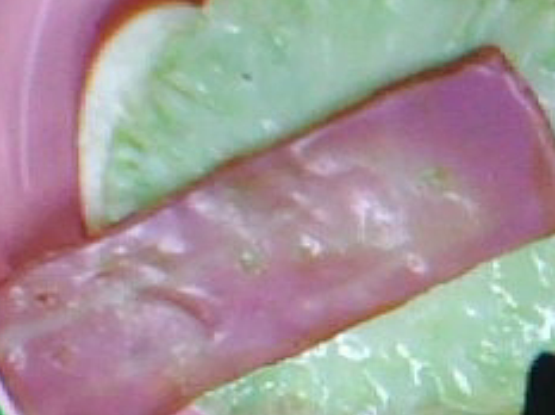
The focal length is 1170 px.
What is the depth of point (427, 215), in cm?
24.3
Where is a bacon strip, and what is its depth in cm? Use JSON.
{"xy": [317, 232], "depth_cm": 24.5}
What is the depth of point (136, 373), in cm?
25.7
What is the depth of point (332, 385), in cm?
26.1
